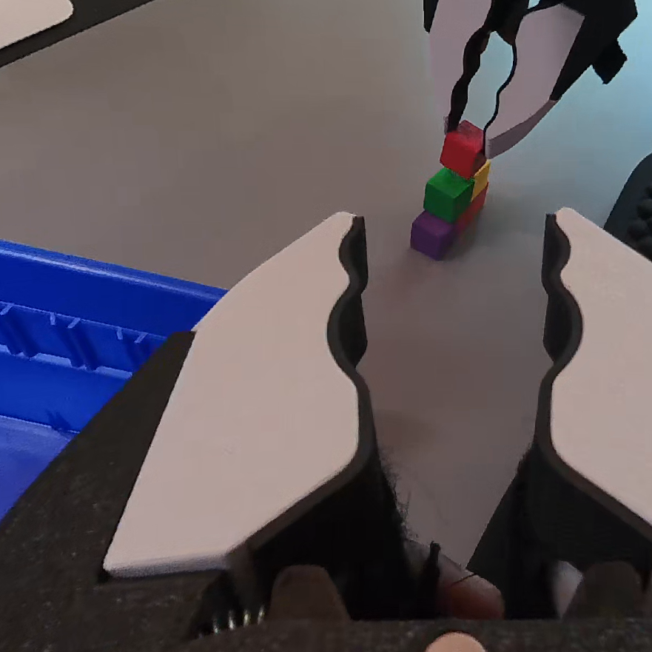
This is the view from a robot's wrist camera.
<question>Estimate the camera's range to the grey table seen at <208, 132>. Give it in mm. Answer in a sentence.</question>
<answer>The grey table seen at <208, 132> has a depth from the camera of 409 millimetres.</answer>
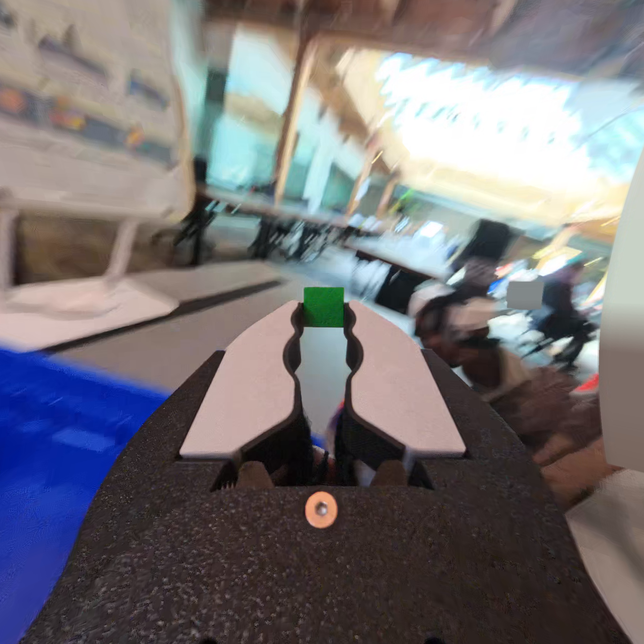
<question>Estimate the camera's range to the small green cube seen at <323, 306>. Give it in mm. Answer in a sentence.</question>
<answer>The small green cube seen at <323, 306> has a depth from the camera of 131 millimetres.</answer>
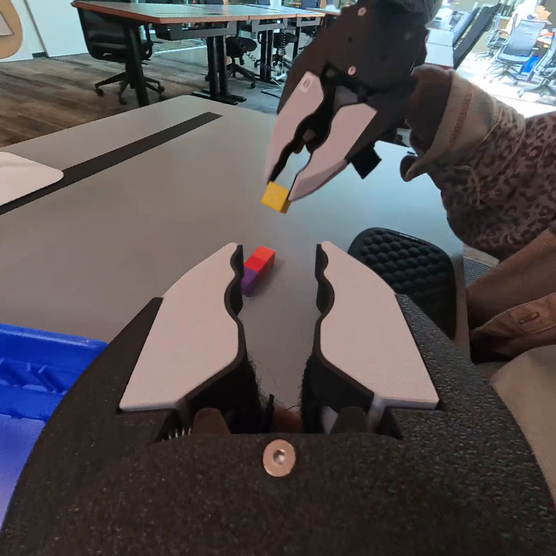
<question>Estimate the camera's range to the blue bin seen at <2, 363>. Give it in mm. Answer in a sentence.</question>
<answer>The blue bin seen at <2, 363> has a depth from the camera of 155 millimetres.</answer>
